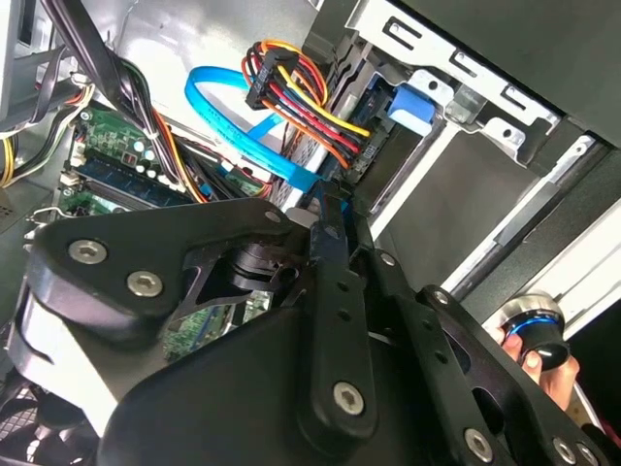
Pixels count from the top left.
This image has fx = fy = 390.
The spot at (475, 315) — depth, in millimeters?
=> 176mm.
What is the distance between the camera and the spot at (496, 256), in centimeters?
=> 16.3cm.
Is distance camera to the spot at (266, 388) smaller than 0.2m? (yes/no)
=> Yes.
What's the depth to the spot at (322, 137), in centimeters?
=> 15.1cm.
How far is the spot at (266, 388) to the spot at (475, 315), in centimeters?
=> 13.9cm.
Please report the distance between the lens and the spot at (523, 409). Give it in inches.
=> 3.4in.
